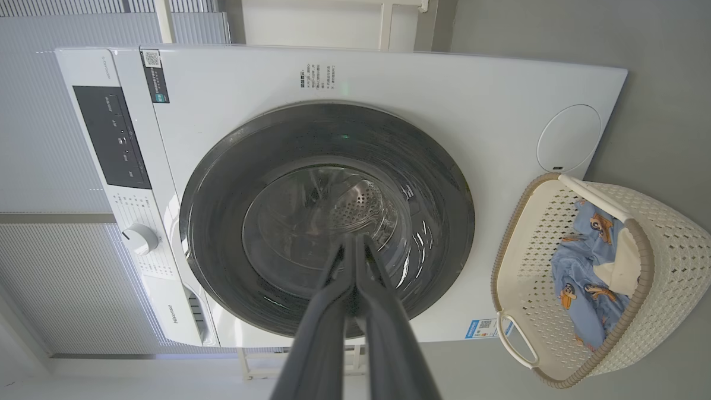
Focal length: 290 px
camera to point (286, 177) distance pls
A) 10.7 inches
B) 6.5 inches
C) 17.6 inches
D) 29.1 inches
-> C
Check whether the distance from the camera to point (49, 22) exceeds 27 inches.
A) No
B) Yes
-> B
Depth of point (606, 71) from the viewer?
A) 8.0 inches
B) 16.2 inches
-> B
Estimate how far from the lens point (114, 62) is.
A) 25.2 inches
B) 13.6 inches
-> B
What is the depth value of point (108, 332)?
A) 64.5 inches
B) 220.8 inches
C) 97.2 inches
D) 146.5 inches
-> A
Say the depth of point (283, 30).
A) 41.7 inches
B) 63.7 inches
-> A
